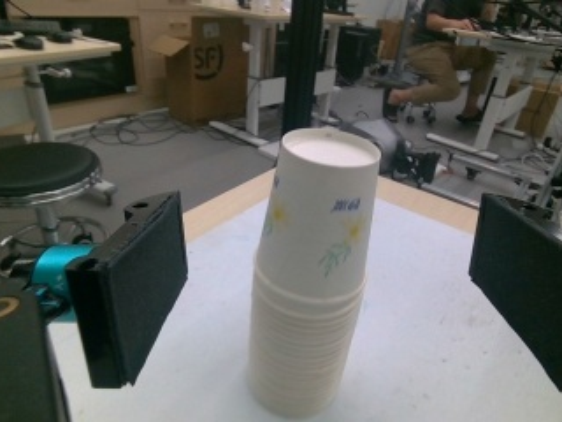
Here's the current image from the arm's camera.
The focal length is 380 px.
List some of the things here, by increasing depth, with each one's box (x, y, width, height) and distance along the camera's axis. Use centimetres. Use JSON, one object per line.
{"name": "white paper cup", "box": [256, 128, 125, 171], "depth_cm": 19.5}
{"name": "white desk", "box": [195, 4, 167, 133], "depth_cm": 216.1}
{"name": "brown cardboard box", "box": [149, 16, 99, 109], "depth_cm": 236.7}
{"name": "white desk", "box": [427, 30, 126, 130], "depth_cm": 241.0}
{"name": "brown cardboard box", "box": [508, 79, 52, 60], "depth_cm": 290.2}
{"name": "brown cardboard box", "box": [376, 19, 28, 41], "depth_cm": 456.9}

